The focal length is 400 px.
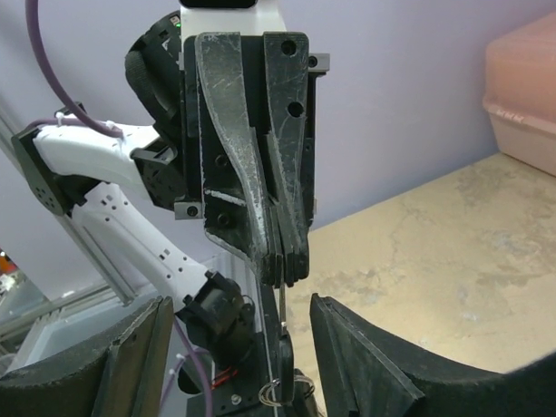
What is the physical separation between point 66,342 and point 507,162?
3.166 feet

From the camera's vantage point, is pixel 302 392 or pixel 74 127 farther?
pixel 302 392

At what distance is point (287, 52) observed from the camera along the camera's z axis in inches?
7.54

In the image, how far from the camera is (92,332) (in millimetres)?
817

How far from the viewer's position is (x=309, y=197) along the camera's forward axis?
0.225 meters

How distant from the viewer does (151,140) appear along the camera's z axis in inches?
14.05

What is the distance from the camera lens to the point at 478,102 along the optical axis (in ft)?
2.510

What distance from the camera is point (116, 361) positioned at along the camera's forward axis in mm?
78

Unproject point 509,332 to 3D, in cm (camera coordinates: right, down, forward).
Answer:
(27.5, 14.8, 48.7)

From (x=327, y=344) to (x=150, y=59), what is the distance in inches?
8.89

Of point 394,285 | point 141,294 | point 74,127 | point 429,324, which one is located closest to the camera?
point 74,127

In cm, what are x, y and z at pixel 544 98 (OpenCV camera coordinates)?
(38.5, -15.9, 60.0)

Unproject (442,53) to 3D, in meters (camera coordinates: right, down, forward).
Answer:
(0.286, -0.273, 0.717)

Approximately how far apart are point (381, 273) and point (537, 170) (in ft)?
1.078

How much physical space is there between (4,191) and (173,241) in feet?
1.273

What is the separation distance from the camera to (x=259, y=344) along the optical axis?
0.598 metres

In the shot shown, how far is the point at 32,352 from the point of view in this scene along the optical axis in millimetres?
827

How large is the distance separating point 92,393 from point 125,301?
86.7 centimetres

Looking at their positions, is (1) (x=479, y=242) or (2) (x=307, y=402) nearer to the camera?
(2) (x=307, y=402)

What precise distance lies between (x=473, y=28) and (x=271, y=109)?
26.71 inches

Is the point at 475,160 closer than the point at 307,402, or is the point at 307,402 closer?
the point at 307,402

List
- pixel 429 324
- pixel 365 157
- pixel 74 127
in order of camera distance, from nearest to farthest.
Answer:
pixel 74 127, pixel 429 324, pixel 365 157

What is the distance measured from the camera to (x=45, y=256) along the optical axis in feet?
2.996
